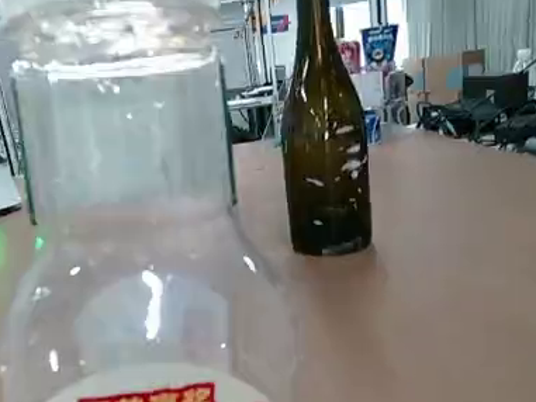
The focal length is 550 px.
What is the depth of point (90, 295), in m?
0.10
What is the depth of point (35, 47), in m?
0.10
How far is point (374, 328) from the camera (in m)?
0.39
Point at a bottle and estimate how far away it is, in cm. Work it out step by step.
Location: (324, 121)
Endpoints: (287, 96), (355, 91)
Size in the image = sqrt((355 - 287)**2 + (96 - 91)**2) = 68 px
Actual size ~ 6.5 cm
Distance from the camera = focal length * actual size / size in the image = 550 * 6.5 / 68 = 52.6 cm
